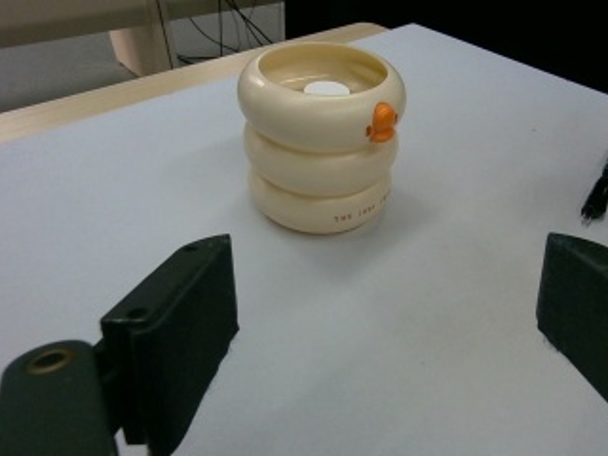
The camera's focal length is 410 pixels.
[INFO] the pot measured width: 92 mm
[INFO] distant one of the pot, the pen: The pen
